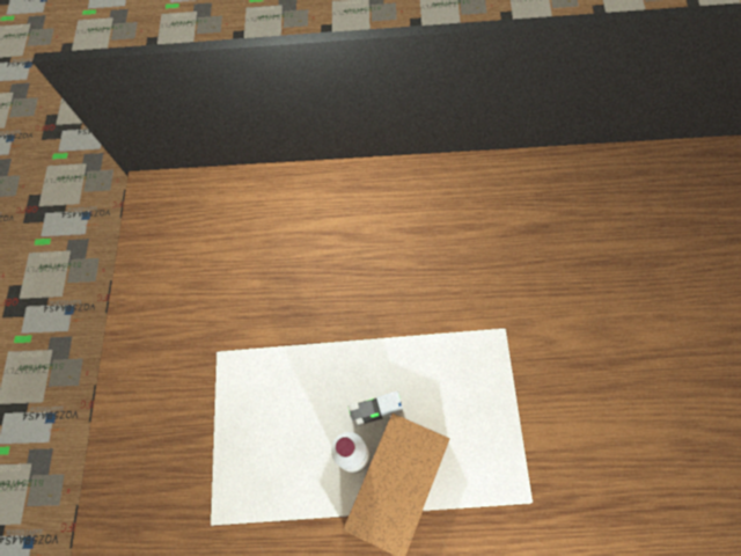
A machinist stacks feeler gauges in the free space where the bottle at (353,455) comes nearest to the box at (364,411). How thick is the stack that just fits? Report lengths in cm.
2.4
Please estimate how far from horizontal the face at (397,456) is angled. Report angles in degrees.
0
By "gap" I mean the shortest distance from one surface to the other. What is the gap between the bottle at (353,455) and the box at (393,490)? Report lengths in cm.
0.9
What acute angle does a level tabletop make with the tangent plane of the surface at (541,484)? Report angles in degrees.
0
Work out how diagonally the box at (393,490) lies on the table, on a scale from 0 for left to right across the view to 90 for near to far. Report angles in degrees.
66
